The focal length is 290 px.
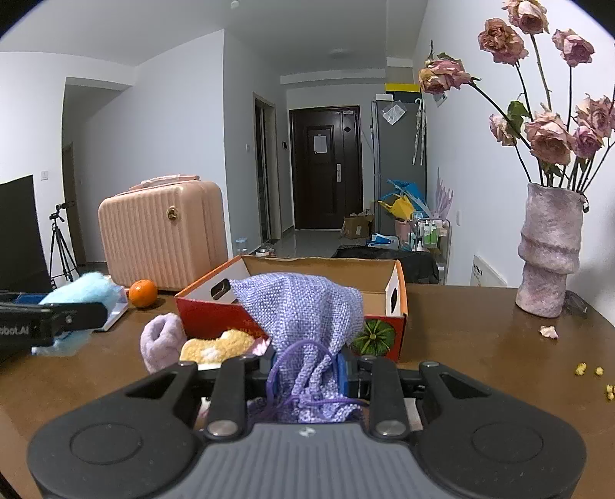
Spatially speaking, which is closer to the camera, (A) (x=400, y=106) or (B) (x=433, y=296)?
(B) (x=433, y=296)

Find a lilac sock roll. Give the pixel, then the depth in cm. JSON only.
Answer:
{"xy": [161, 341], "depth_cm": 32.0}

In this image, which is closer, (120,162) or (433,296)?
(433,296)

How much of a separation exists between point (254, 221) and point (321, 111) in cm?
237.7

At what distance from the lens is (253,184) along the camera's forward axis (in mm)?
3367

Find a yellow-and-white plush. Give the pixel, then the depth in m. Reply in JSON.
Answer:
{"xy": [219, 345], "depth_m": 0.307}

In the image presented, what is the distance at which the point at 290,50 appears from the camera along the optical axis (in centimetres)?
287.9

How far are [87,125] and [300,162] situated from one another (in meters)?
3.56

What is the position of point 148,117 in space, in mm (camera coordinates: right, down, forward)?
(-1852, -1857, 2559)

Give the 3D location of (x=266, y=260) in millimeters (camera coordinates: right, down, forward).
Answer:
(-89, -34, 594)

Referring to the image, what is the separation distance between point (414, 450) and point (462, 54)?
1875 mm

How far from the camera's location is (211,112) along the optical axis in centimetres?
244.6

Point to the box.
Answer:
(392, 291)

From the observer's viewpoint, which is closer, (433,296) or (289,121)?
(433,296)

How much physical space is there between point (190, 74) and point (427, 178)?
277.0 centimetres

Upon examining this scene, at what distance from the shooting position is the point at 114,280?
610mm

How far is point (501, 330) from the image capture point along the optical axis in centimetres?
39.0

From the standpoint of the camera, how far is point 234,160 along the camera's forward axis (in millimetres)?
2832

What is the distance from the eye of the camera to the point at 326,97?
13.371 ft

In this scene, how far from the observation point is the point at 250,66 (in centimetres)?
281.9

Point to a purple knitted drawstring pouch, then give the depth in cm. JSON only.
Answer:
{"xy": [303, 318], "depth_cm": 13.1}
